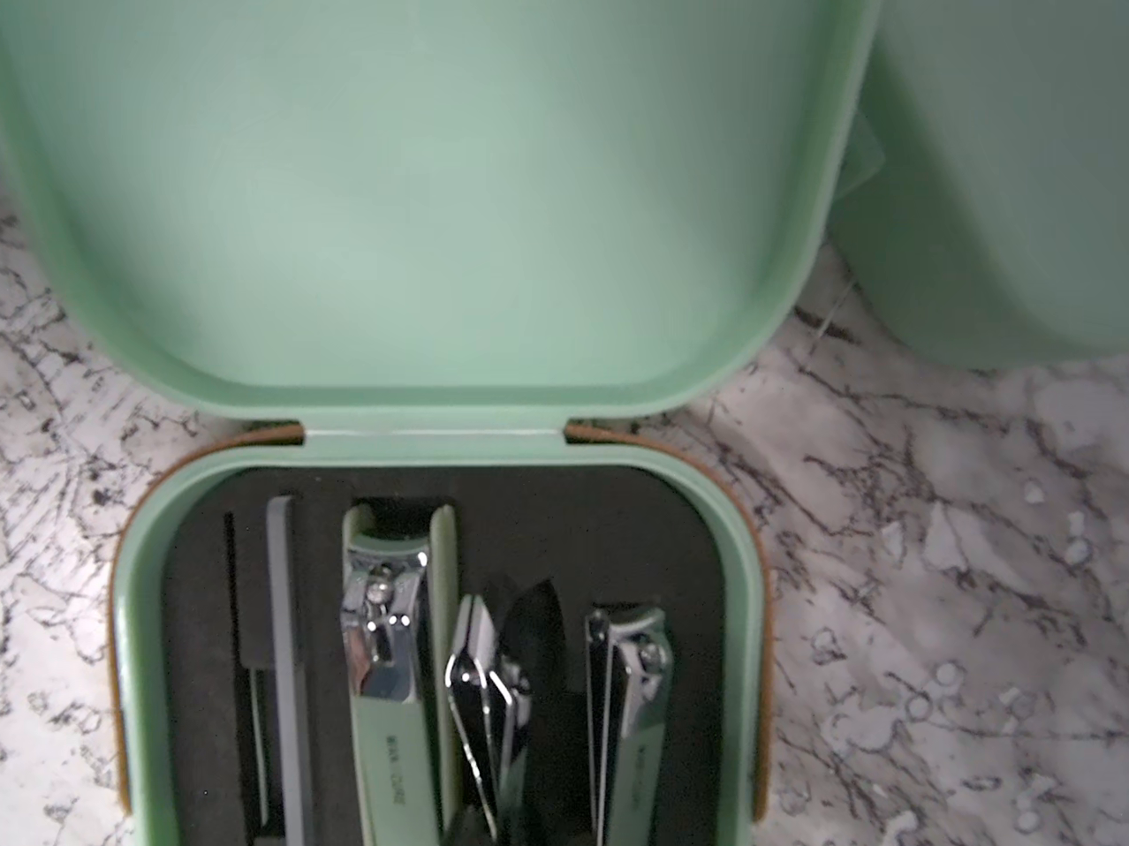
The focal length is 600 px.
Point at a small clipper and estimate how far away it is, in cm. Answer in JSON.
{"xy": [625, 729], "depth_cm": 9.9}
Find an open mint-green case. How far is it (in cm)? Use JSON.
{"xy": [740, 729], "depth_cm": 10.2}
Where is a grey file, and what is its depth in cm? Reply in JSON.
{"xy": [291, 729], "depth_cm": 10.7}
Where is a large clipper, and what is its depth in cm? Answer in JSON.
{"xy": [394, 713], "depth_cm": 10.2}
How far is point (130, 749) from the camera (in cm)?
10.4
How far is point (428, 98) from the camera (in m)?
0.072
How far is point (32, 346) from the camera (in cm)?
11.5
